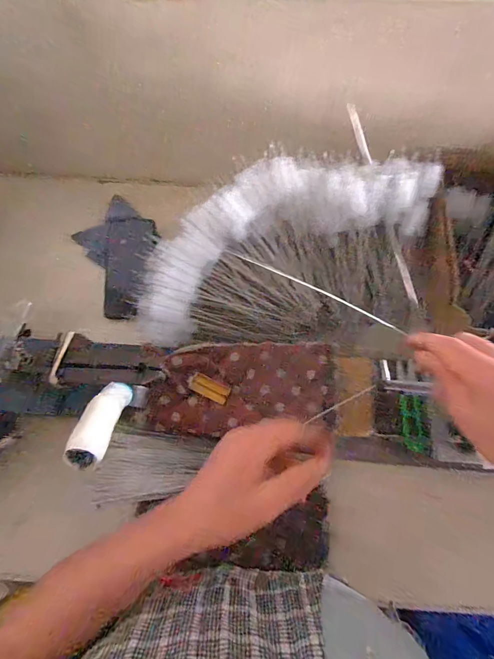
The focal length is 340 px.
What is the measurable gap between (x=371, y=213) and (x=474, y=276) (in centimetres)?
19.3

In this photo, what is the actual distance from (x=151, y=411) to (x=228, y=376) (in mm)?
107

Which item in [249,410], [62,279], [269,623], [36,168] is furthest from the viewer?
[62,279]

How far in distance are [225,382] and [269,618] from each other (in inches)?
9.43

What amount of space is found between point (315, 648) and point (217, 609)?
78mm

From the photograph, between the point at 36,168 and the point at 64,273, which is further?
the point at 64,273

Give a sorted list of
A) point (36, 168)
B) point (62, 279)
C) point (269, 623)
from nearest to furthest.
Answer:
point (269, 623) → point (36, 168) → point (62, 279)

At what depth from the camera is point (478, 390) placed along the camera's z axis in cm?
25.6

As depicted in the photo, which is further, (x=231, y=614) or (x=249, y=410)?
(x=249, y=410)

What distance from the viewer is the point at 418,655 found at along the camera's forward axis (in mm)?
258

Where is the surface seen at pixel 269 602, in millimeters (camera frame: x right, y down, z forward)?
(18, 218, 273)

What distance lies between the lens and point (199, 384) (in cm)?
43.8

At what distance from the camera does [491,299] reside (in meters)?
0.49

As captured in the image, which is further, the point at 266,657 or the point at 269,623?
the point at 269,623

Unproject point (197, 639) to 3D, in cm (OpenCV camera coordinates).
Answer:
(-3.6, 22.1, 24.4)

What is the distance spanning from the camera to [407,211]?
46.3 cm

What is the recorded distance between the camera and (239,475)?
26.3 cm

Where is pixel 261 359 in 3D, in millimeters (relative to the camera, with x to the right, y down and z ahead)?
(19, 39, 447)

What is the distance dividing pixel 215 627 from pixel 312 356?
0.29 meters

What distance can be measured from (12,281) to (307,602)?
69.4 cm

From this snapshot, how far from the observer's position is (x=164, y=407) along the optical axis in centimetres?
43.4

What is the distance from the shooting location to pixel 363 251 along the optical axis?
477 millimetres

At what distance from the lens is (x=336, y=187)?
1.413 ft
